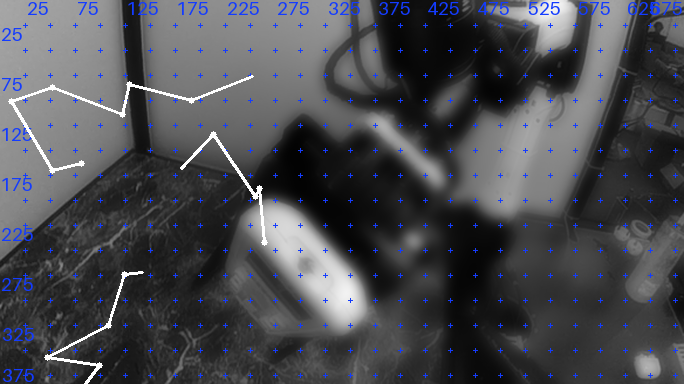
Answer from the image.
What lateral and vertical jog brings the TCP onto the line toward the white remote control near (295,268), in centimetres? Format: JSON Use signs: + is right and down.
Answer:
{"right_cm": -0.5, "down_cm": -0.7}
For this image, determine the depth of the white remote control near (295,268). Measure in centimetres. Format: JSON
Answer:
{"value_cm": 11.4}
